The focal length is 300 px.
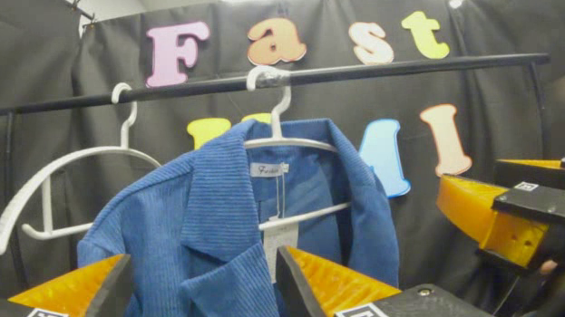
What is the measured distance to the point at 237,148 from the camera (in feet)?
0.826

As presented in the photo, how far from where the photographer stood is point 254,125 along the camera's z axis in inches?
12.35

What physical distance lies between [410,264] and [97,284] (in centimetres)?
111.7

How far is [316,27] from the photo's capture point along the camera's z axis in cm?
115.1

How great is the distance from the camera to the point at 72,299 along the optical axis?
0.279 feet

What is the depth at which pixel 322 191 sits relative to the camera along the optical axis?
38.2cm

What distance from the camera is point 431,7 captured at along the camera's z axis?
1162mm

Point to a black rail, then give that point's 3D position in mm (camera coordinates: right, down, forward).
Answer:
(276, 80), at (-5, -103, 330)

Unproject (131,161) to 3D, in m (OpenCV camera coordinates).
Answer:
(-0.540, 0.030, 0.955)

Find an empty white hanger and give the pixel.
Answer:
[59, 183]

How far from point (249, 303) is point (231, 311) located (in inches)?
0.71

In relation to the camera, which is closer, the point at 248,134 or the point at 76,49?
the point at 248,134

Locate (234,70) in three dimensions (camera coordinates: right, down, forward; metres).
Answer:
(-0.188, -0.405, 1.111)

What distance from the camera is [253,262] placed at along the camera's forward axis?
23.3 centimetres

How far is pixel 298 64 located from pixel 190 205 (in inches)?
39.76

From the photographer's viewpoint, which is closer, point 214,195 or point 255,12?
point 214,195

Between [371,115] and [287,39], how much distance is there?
508 mm

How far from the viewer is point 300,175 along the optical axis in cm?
36.7

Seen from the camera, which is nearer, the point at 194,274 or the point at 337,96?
the point at 194,274

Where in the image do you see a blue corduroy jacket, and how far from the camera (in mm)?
(240, 264), 229 mm
